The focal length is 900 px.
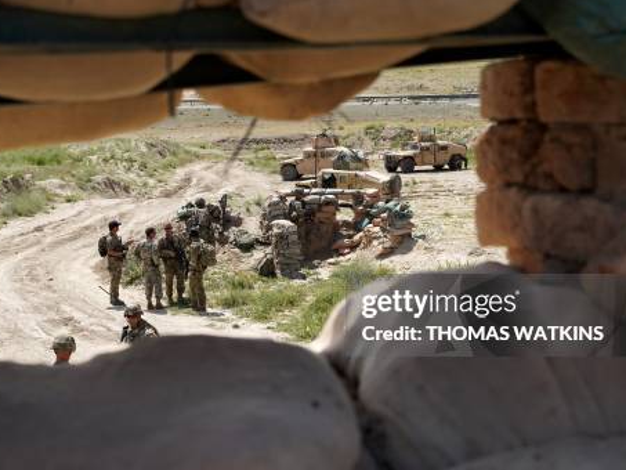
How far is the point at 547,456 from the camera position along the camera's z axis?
3196 millimetres

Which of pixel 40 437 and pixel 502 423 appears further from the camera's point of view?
pixel 502 423

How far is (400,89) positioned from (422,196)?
92.8 ft

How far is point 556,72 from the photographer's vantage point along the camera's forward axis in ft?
12.4

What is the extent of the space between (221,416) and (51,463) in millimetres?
526

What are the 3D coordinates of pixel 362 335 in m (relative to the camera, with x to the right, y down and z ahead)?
(0.22, 0.43, 3.93)

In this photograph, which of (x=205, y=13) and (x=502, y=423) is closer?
(x=205, y=13)

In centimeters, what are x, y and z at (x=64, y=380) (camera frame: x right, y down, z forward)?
(-90, 53, 324)

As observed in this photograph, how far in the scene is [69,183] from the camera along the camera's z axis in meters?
23.4

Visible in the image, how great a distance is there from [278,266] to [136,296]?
2659 millimetres

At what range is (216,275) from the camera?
1590 centimetres

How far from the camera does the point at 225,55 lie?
3.38m

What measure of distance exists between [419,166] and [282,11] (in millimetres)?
24626

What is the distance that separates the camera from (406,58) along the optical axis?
363cm

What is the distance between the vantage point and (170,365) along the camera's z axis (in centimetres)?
323

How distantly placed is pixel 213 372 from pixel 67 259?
14.1m

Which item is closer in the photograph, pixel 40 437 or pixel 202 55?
pixel 40 437

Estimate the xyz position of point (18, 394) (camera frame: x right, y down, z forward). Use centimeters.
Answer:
(-103, 56, 311)

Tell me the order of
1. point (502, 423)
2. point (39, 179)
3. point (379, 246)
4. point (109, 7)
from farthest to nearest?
point (39, 179)
point (379, 246)
point (502, 423)
point (109, 7)

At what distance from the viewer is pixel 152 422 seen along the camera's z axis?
2820 millimetres

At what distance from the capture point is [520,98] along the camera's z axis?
13.3ft

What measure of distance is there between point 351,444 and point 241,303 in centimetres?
1132

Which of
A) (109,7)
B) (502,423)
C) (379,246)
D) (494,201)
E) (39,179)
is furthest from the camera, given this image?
(39,179)
